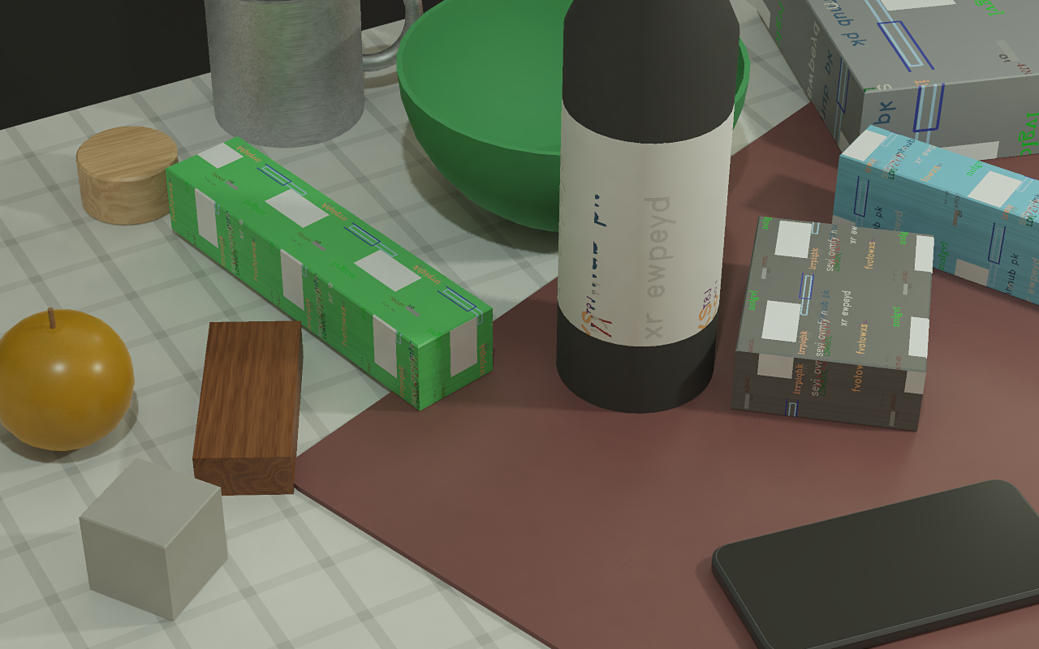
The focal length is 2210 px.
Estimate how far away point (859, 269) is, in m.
1.068
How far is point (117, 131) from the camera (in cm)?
117.8
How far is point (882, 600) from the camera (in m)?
0.928
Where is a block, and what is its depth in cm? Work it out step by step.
Position in the image: (154, 538)
Edges: (128, 603), (178, 472)
Span in pixels = sqrt((178 - 128)**2 + (603 - 472)**2) = 140 px
Physical span ~ 5.9 cm
Distance from the camera = focal length * physical span / span in pixels = 2210 * 5.9 / 140 = 93.1 cm
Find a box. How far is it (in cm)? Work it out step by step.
Position in the image: (332, 272)
Edges: (293, 317), (364, 222)
Span in pixels = sqrt((364 - 293)**2 + (317 - 222)**2) = 119 px
Physical span ~ 5.8 cm
Distance from the camera = focal length * physical span / span in pixels = 2210 * 5.8 / 119 = 107.7 cm
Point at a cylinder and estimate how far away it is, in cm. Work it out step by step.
Position in the image: (126, 174)
Edges: (78, 175), (165, 175)
Span in pixels = 165 - 78 = 87 px
Physical span ~ 4.5 cm
Distance from the camera = focal length * physical span / span in pixels = 2210 * 4.5 / 87 = 114.3 cm
